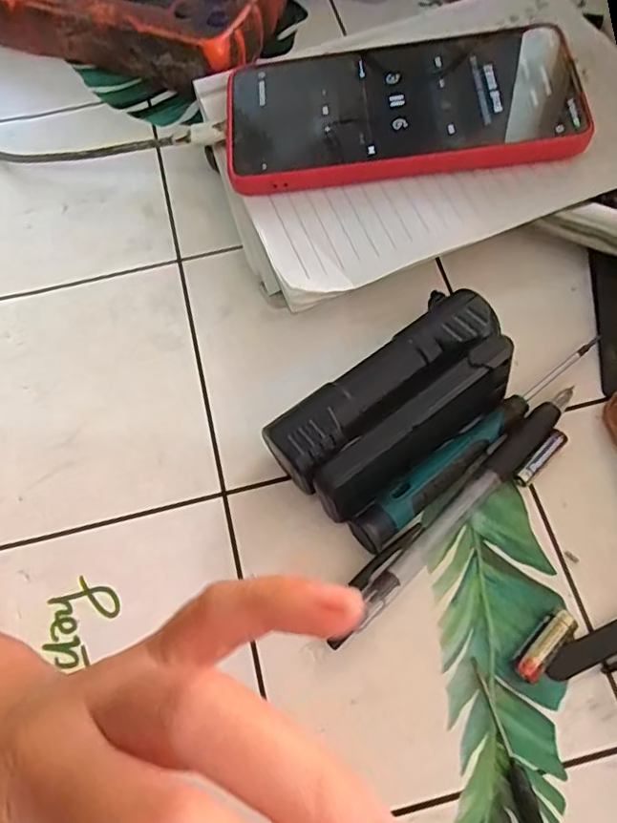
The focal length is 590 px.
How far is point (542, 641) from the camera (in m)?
0.204
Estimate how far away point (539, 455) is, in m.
0.233
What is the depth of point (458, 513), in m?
0.226
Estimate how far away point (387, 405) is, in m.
0.217
